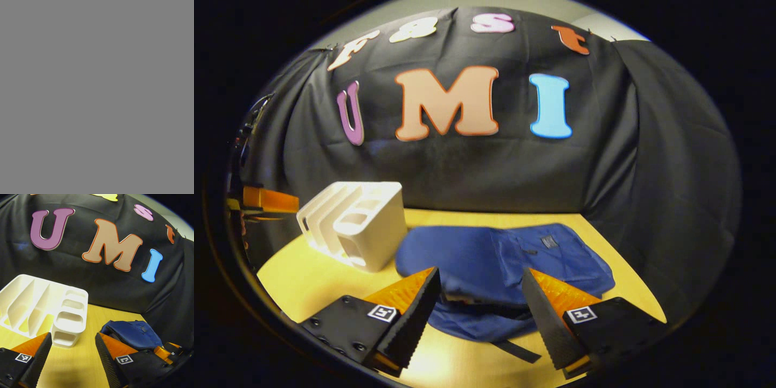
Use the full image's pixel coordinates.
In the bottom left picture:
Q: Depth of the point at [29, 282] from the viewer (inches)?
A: 13.6
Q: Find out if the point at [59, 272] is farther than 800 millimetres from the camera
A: nope
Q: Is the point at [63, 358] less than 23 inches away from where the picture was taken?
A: yep
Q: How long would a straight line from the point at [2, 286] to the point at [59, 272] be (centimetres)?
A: 40.5
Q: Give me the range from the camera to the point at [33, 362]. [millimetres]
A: 47
